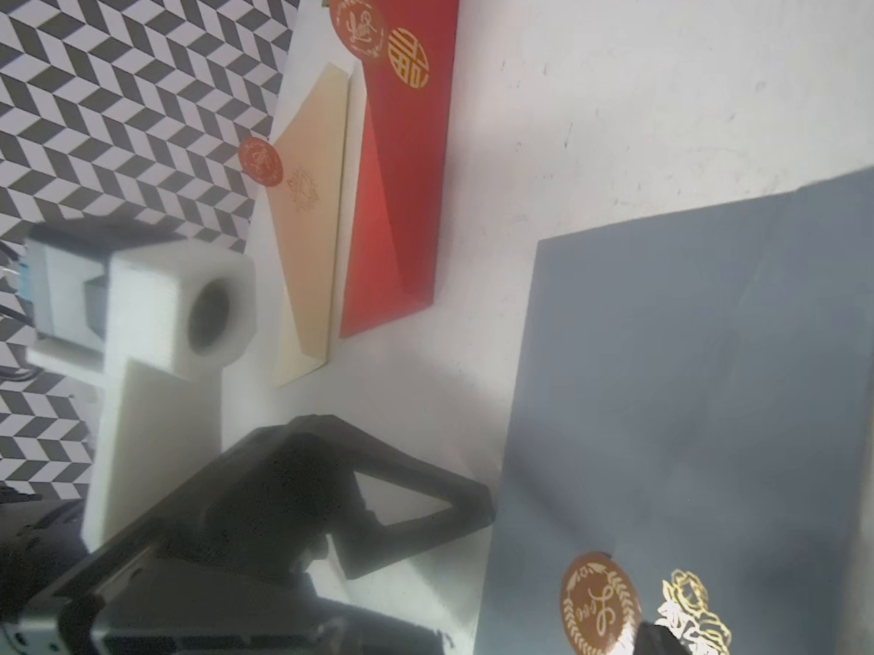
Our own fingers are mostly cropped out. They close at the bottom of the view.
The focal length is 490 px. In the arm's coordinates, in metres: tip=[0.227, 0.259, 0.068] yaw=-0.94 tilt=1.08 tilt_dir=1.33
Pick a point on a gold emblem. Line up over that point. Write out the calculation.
Gold emblem: pixel (690, 618)
Going straight down, the gripper lands at: (638, 613)
Gap right in the image ≈ 0.014 m
Gap up in the image ≈ 0.001 m
Image right, in the arm's axes = (cos(yaw), sin(yaw)) = (cos(-0.94), sin(-0.94)) = (0.590, -0.808)
Image up, in the arm's axes = (-sin(yaw), cos(yaw)) = (0.808, 0.590)
Move = gap right × image right + gap up × image up = 0.014 × (0.590, -0.808) + 0.001 × (0.808, 0.590) = (0.009, -0.011) m
Target = tip + move = (0.227, 0.259) + (0.009, -0.011) = (0.236, 0.248) m
Distance to move = √(0.009² + (-0.011)²) = 0.014 m
Already lined up (within 0.02 m)? 0.014 < 0.02, so yes
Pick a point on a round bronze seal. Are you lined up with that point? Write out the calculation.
Round bronze seal: pixel (597, 594)
Going straight down, the gripper lands at: (638, 613)
Gap right in the image ≈ -0.013 m
Gap up in the image ≈ 0.003 m
Image right, in the arm's axes = (cos(yaw), sin(yaw)) = (cos(-0.94), sin(-0.94)) = (0.590, -0.808)
Image up, in the arm's axes = (-sin(yaw), cos(yaw)) = (0.808, 0.590)
Move = gap right × image right + gap up × image up = -0.013 × (0.590, -0.808) + 0.003 × (0.808, 0.590) = (-0.005, 0.012) m
Target = tip + move = (0.227, 0.259) + (-0.005, 0.012) = (0.222, 0.271) m
Distance to move = √((-0.005)² + 0.012²) = 0.013 m
Lined up (within 0.02 m)? 0.013 < 0.02, so yes
